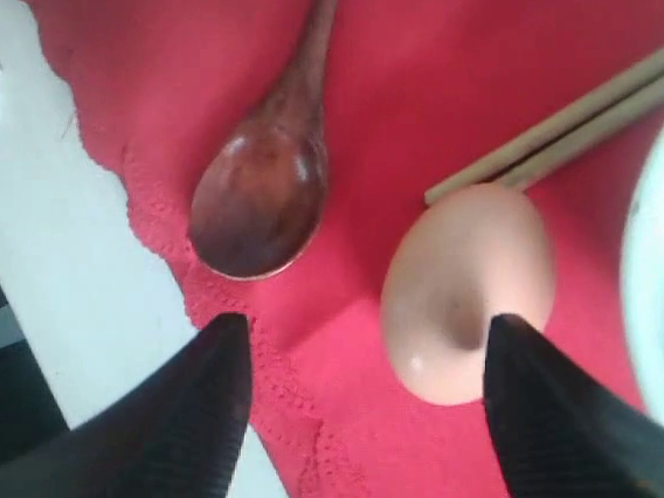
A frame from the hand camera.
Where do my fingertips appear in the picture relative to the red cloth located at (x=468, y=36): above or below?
below
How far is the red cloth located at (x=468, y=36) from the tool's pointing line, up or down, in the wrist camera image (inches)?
up 2.2 inches
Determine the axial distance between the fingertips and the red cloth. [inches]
approx. 3.1 inches
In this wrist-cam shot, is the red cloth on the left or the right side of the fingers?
right
